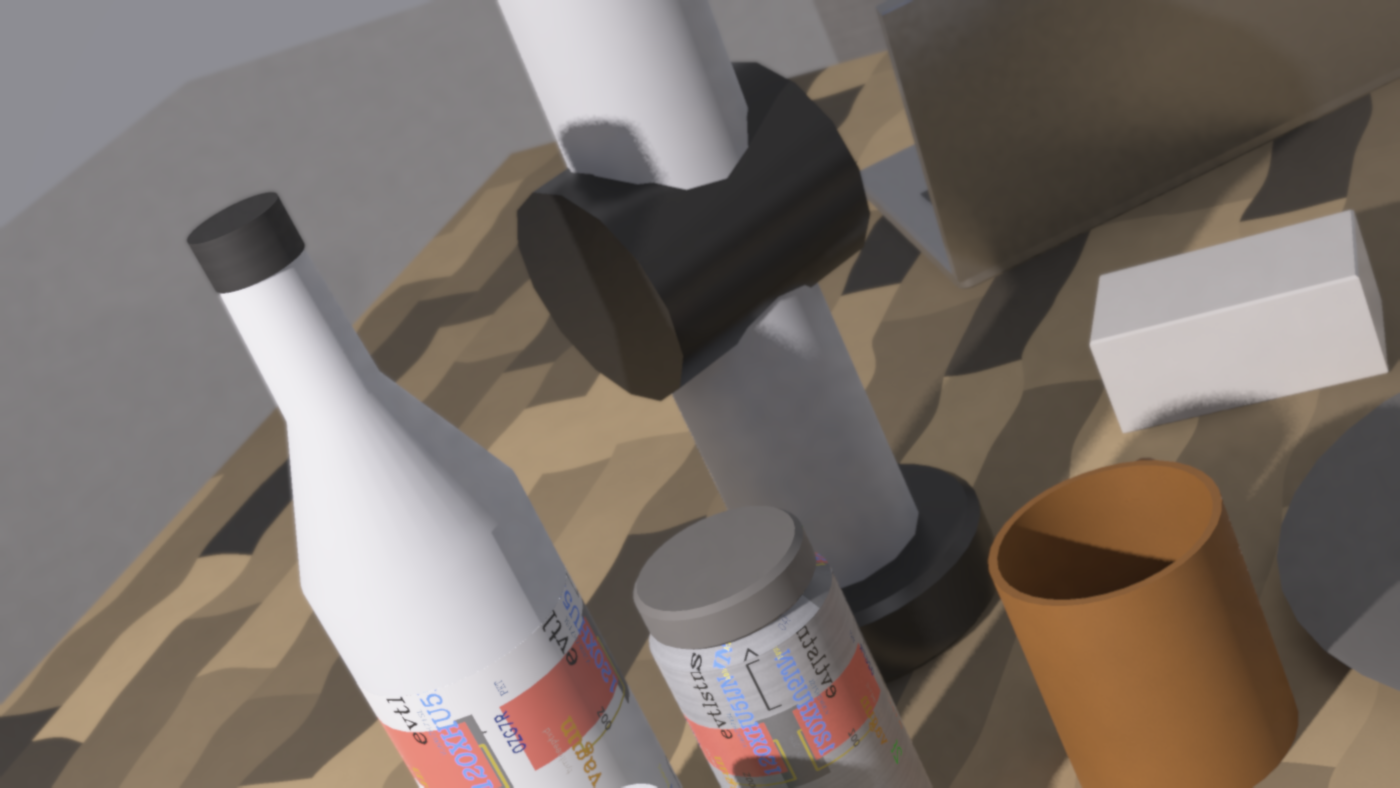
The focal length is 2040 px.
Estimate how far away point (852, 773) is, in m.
0.638
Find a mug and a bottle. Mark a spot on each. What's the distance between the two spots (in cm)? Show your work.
Mug: at (1149, 645), depth ≈ 63.7 cm
Bottle: at (424, 549), depth ≈ 61.1 cm
Difference across the image ≈ 22.5 cm
Depth difference = 63.7 − 61.1 = 2.6 cm
Total distance = √(difference across the image² + depth difference²) = √(22.5² + 2.6²) = 22.6 cm
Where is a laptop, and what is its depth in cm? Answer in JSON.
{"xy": [1098, 108], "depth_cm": 102.0}
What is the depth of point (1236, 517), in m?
0.799
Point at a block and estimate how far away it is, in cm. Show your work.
Pixel: (1239, 323)
Edges: (1096, 362), (1377, 289)
Size in pixels = √((1377 − 1096)² + (362 − 289)²) = 290 px
Real size ≈ 11.8 cm
Distance = focal length × real size / size in pixels = 2040 × 11.8 / 290 = 83.0 cm
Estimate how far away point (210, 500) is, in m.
1.263
